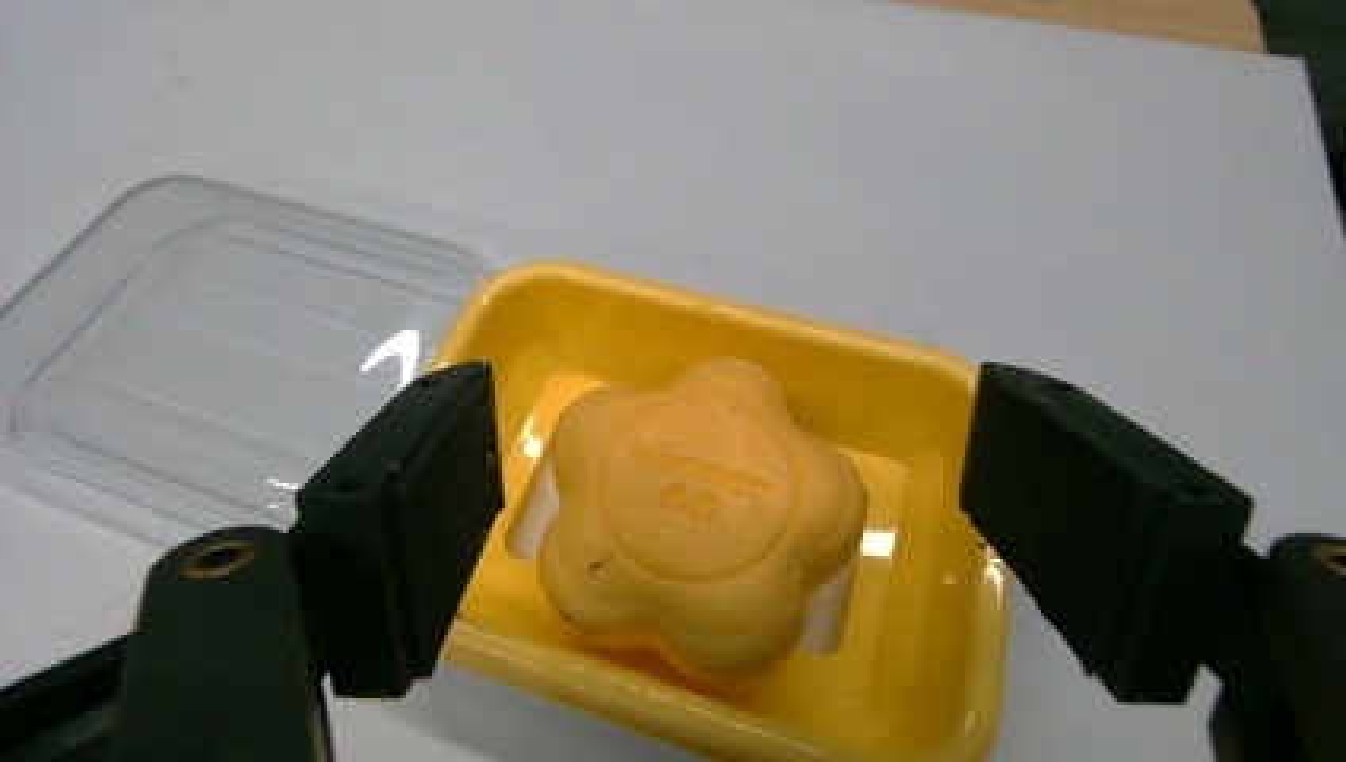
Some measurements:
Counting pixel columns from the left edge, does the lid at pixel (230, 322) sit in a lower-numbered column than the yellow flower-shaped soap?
Yes
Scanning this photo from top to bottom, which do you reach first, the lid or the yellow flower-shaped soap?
The lid
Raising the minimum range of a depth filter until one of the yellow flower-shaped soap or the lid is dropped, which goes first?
The yellow flower-shaped soap
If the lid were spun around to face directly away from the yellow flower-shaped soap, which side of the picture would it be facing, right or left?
Left
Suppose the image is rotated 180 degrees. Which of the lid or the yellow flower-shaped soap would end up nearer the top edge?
The yellow flower-shaped soap
